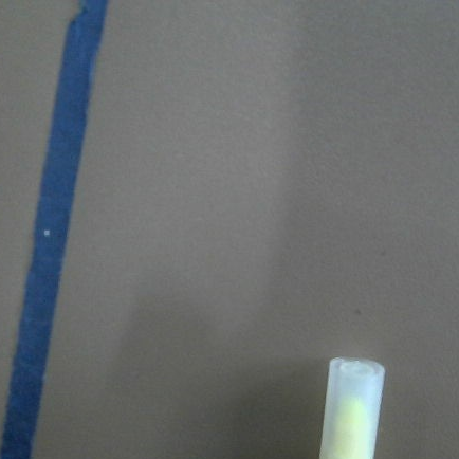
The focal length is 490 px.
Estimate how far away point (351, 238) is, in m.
0.142
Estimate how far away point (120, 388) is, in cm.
14.8
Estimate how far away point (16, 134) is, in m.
0.140
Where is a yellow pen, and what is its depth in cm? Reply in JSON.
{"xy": [349, 434], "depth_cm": 13.7}
